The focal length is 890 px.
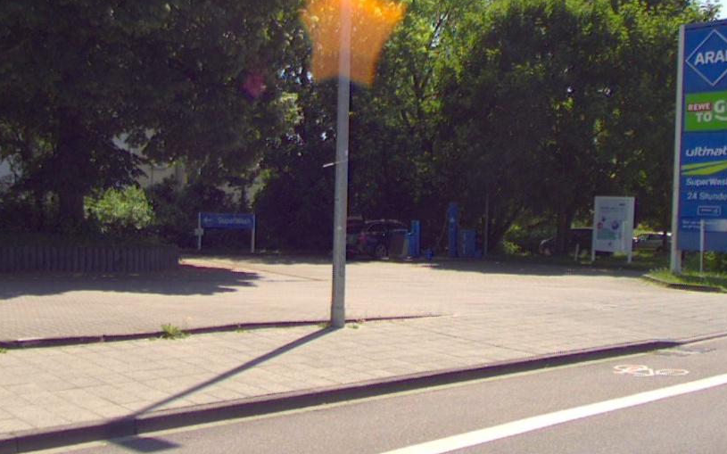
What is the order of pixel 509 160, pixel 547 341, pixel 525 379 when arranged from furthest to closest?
pixel 509 160
pixel 547 341
pixel 525 379

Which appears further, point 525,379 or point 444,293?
point 444,293

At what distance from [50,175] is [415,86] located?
2245 cm

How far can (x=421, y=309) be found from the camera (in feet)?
48.2

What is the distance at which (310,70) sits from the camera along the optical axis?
42.0m

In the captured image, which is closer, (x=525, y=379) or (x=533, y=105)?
(x=525, y=379)

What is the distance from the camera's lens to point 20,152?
110ft

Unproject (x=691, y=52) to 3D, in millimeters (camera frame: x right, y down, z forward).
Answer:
(8950, -4698, 26549)

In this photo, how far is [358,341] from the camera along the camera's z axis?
10828 millimetres

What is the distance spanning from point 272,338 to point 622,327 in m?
6.43

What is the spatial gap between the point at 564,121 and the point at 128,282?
62.3 ft

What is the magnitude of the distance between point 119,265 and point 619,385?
52.1 feet

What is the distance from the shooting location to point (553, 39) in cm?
3204

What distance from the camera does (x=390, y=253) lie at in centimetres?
3202

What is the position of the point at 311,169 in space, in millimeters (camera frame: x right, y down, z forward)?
(-2238, -2319, 37254)

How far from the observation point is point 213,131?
22119 mm

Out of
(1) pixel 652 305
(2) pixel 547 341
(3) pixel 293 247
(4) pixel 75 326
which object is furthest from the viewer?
(3) pixel 293 247

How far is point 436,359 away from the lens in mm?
10139

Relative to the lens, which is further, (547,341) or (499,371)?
(547,341)

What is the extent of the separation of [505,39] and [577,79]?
9.13 ft

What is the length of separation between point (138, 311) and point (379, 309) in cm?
383

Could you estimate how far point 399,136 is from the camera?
122 feet

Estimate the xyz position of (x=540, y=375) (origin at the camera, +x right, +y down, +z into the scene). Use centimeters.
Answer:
(187, 157, 1015)
